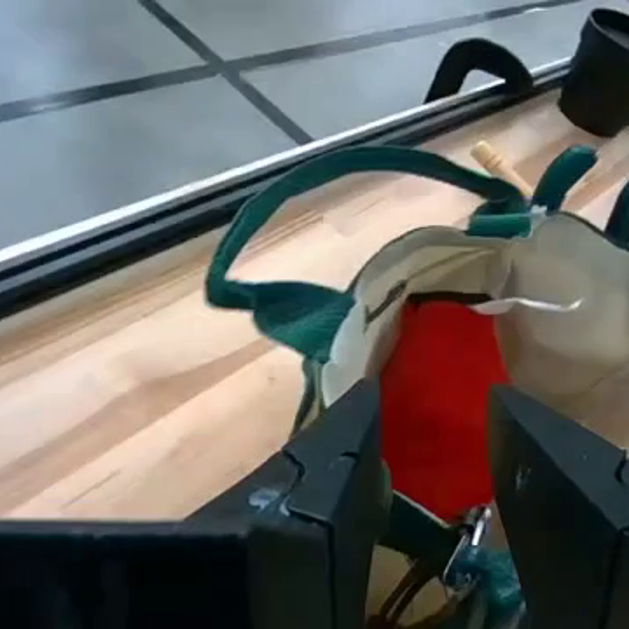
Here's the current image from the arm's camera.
How far are you from the red spray bottle @ x=432, y=393? Measure from the fingertips. (Unit: metres) Tell me briefly.
The straight-line distance between the gripper tips and the red spray bottle @ x=432, y=393 is 0.123 m.
